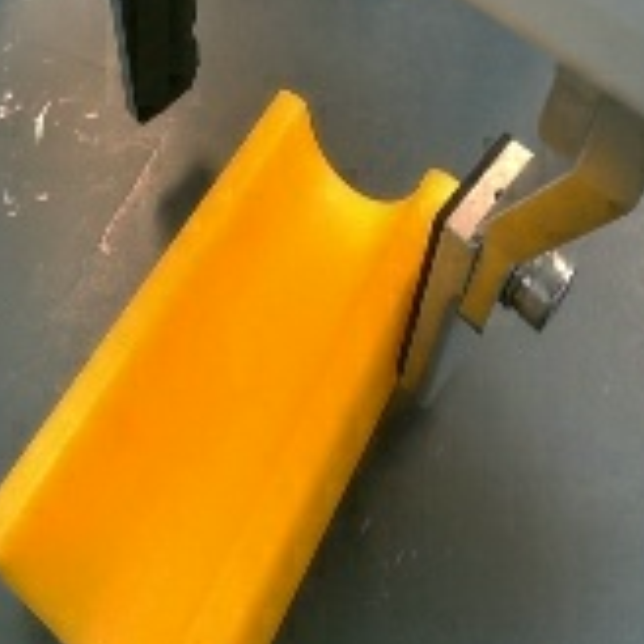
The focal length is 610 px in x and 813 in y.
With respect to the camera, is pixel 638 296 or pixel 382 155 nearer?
pixel 638 296

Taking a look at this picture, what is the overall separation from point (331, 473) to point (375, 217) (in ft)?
0.156

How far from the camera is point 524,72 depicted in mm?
194

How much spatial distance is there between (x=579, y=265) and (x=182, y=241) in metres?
0.099

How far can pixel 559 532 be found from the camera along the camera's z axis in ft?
0.431

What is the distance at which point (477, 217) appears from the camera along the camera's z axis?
0.341 feet

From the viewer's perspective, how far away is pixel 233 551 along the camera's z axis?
0.359 feet

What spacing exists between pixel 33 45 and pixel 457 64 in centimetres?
14.0

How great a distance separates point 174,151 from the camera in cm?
17.8

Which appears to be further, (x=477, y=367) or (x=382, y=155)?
(x=382, y=155)

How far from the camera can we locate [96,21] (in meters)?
0.205

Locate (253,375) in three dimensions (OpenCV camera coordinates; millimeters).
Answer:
(-14, 8, 125)

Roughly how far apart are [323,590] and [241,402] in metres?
0.033

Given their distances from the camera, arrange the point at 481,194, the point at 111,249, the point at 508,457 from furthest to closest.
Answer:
the point at 111,249 → the point at 508,457 → the point at 481,194

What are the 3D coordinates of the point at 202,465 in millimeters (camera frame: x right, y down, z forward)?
(-23, 21, 117)

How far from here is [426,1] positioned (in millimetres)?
210

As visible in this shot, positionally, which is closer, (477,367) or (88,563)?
(88,563)

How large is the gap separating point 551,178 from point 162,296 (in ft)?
0.248

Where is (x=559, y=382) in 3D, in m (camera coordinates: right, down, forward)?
(0.054, 0.010, 0.147)

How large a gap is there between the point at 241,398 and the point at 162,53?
74 millimetres

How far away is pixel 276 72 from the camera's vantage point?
0.634 feet

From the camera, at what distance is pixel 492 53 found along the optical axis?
0.198 metres

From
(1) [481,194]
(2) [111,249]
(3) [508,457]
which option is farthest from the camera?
(2) [111,249]
